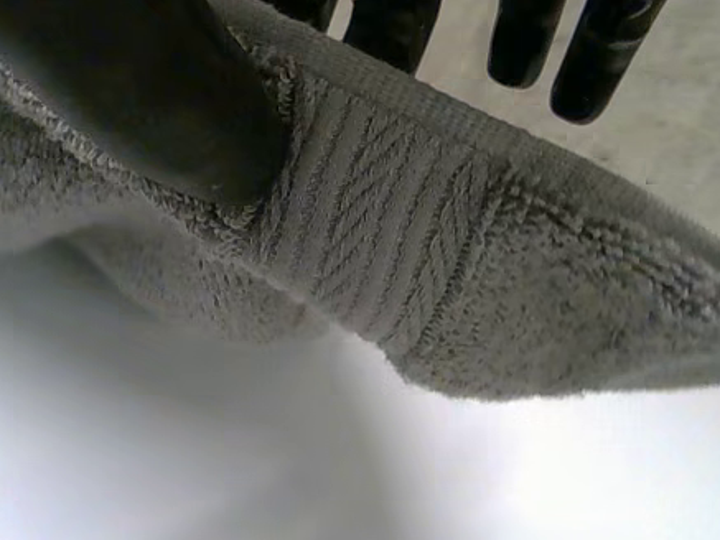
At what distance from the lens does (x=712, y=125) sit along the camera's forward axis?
0.64 m

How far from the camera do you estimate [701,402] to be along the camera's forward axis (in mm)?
580

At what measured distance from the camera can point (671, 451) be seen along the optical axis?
1.699ft

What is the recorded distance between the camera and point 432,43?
782mm

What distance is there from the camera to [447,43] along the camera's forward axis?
2.541 feet

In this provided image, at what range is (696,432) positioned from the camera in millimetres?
547

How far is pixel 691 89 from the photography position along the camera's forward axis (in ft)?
2.11

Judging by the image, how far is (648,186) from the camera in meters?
0.69

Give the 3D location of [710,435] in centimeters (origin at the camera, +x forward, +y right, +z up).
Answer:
(55.2, 28.9, -13.7)

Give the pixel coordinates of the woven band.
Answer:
(411,232)

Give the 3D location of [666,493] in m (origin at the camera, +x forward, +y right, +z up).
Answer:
(0.485, 0.222, -0.162)
